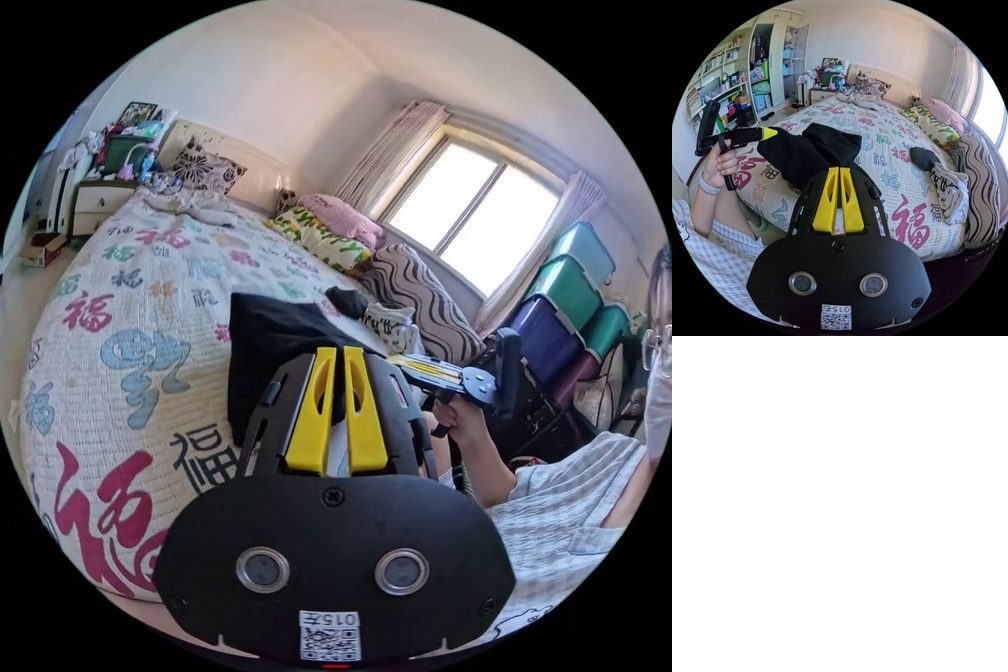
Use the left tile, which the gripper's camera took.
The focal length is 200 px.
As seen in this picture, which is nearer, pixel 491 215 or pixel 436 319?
pixel 436 319

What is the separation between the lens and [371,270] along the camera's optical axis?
1.445 m

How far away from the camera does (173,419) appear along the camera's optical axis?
17.5cm

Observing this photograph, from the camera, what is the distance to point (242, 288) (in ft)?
1.543

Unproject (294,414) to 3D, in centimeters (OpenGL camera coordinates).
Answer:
(-1.9, -3.0, -7.7)

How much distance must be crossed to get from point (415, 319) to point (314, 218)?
1.162 meters

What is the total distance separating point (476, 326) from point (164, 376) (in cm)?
157.2

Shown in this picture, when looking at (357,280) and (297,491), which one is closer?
(297,491)

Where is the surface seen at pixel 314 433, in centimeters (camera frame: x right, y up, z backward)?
(-0.9, -3.5, -7.0)

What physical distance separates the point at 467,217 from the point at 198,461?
7.233ft

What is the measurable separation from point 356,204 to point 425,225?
0.743 meters

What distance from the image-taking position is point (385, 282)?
1.231m

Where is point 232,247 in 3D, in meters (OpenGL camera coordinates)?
(-0.411, 0.366, -0.640)

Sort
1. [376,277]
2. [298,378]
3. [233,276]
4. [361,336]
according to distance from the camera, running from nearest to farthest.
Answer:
1. [298,378]
2. [233,276]
3. [361,336]
4. [376,277]

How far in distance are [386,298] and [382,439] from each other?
4.482ft

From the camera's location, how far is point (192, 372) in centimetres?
24.1

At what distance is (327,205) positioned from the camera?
4.641ft

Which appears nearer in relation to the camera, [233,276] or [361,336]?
[233,276]

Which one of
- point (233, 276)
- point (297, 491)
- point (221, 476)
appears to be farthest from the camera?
point (233, 276)

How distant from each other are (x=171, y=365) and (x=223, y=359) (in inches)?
3.39

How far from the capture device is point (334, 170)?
1790 millimetres

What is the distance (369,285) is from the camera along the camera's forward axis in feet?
4.654

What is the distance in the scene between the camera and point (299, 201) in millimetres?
1545
